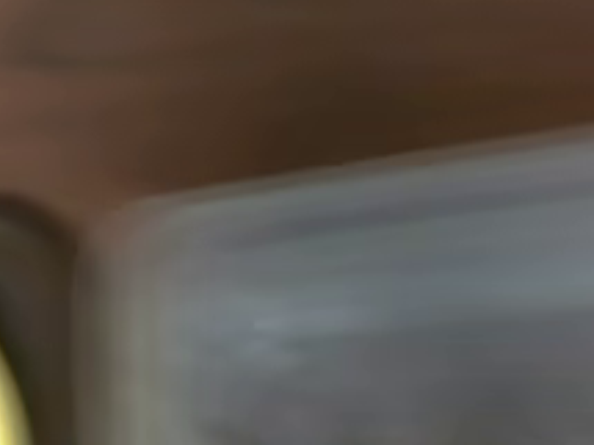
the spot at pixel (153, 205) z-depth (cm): 31.6
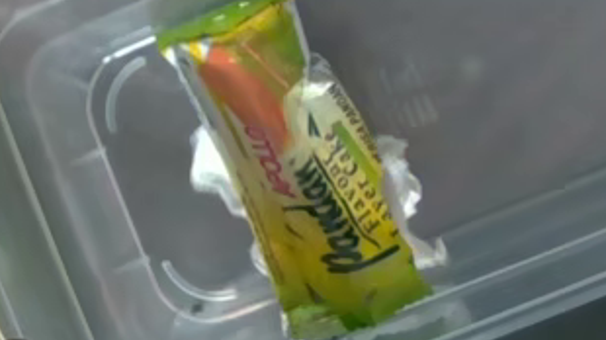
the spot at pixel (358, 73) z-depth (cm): 24.9
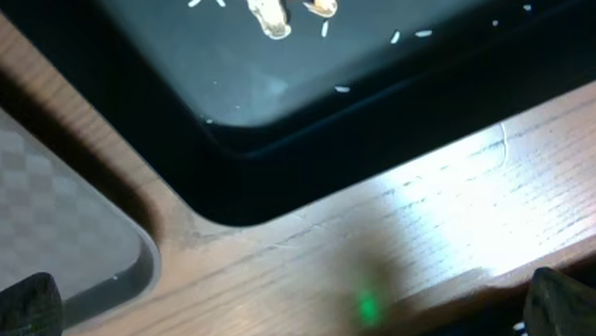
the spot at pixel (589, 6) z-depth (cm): 18.8
